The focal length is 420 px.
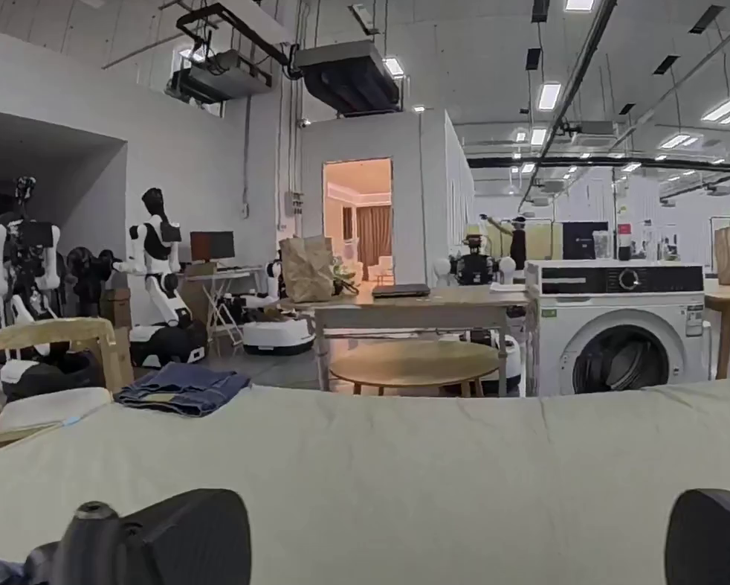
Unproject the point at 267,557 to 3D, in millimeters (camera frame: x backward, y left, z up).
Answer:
(-403, 118, -285)

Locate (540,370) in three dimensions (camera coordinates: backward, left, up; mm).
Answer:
(-1269, -561, -255)

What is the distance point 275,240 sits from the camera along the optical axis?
6.09 m

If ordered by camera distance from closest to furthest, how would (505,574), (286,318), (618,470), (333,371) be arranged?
(505,574)
(618,470)
(333,371)
(286,318)

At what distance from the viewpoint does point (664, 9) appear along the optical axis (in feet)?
15.78

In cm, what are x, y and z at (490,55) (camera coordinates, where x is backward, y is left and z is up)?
(-729.8, -229.4, 473.5)

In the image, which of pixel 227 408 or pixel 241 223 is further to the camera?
pixel 241 223

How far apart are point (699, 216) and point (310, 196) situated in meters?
6.73

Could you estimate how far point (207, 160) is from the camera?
18.415 feet

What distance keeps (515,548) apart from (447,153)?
6435 millimetres

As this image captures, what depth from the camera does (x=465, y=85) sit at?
771.5 cm

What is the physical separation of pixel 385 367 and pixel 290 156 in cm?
530.5

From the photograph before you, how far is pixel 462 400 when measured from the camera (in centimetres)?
91.0

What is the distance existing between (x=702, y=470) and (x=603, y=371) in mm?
864

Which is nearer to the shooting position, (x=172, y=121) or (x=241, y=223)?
(x=172, y=121)

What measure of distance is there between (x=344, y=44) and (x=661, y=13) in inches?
215.63

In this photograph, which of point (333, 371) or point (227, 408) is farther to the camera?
point (333, 371)

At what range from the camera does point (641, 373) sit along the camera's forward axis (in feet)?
3.95

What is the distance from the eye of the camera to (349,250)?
6.94 meters

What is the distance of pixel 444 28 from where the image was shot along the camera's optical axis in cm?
651.5

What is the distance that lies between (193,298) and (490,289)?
371.4 cm

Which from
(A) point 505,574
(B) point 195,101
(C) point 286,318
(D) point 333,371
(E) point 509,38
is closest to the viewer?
(A) point 505,574

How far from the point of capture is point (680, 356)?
112.1cm
